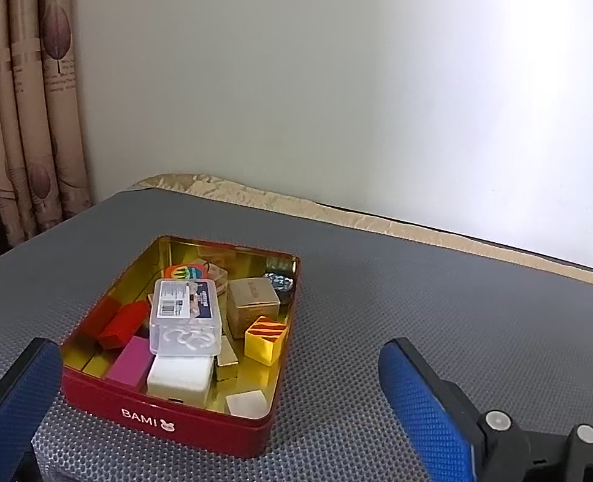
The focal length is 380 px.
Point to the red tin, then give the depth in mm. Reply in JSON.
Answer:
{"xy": [190, 419], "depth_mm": 224}

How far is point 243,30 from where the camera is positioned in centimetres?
47.1

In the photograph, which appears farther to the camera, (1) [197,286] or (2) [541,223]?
(2) [541,223]

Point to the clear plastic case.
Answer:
(187, 318)

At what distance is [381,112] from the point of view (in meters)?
0.515

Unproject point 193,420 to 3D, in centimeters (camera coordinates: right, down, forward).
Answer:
(-6.3, 12.0, 22.4)

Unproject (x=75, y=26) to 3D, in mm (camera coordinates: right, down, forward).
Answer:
(-350, -365, 476)

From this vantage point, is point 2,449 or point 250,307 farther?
point 250,307

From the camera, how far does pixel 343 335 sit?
1.149ft

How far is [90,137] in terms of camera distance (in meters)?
0.611

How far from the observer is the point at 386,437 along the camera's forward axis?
0.270m

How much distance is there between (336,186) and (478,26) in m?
0.332

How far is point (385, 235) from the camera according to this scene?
0.504 meters

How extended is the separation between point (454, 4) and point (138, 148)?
56.4cm

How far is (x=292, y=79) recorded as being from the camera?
0.507 m

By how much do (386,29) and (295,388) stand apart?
455 mm

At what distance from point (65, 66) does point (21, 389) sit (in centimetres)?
60.5

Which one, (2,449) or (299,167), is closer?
(2,449)

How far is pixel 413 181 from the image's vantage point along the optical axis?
56.7 centimetres
